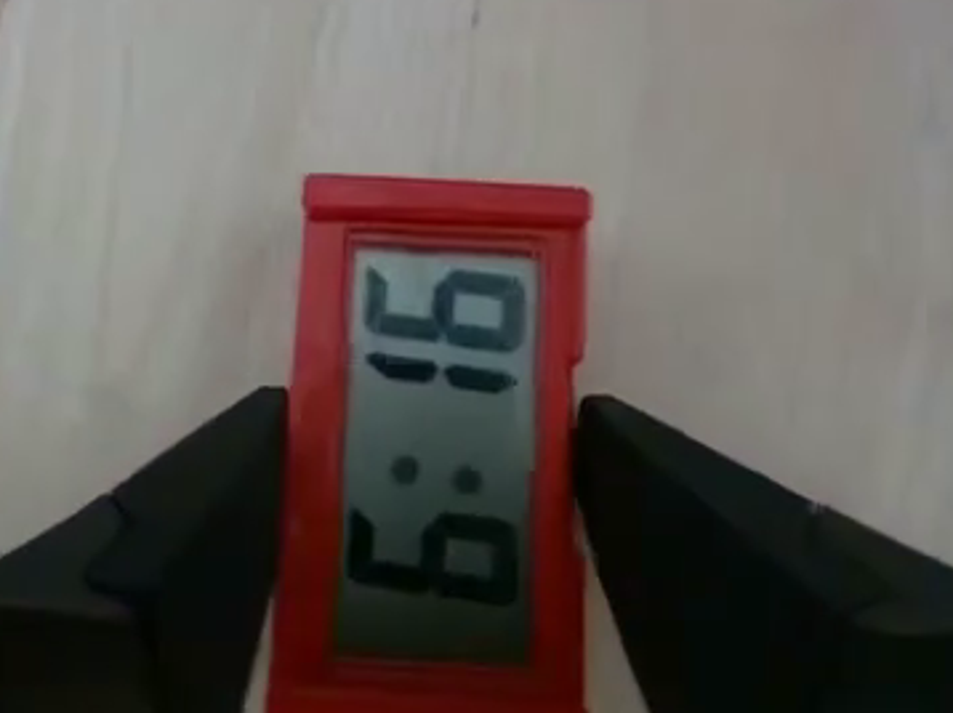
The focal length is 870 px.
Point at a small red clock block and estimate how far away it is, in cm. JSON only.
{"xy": [443, 453], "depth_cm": 9.4}
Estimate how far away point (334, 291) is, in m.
0.098
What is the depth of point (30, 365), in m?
0.112
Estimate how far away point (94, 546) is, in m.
0.065
